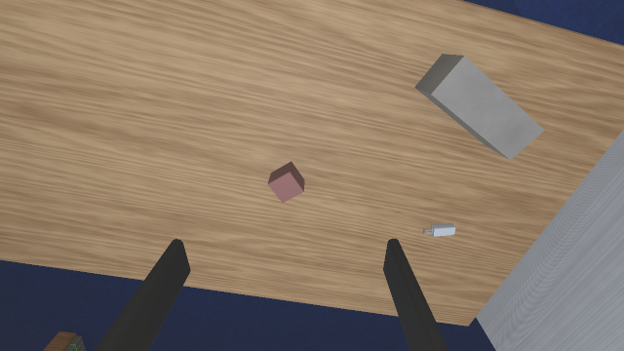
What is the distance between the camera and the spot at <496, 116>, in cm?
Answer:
31.2 cm
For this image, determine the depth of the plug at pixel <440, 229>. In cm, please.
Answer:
43.9 cm
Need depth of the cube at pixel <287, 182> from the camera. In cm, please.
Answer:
36.9 cm
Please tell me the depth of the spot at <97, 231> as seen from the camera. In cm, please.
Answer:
45.6 cm
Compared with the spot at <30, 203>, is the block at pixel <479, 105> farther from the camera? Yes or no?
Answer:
no
